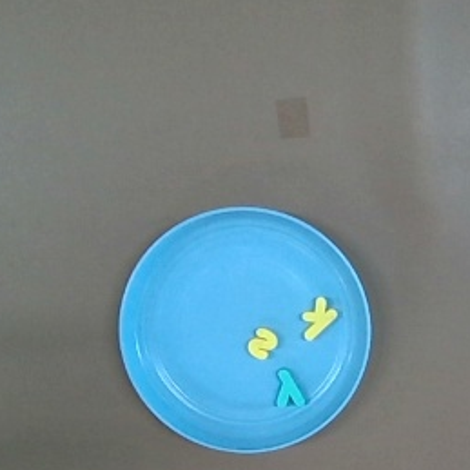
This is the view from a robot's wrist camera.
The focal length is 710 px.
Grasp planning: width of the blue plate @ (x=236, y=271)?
19.7 centimeters
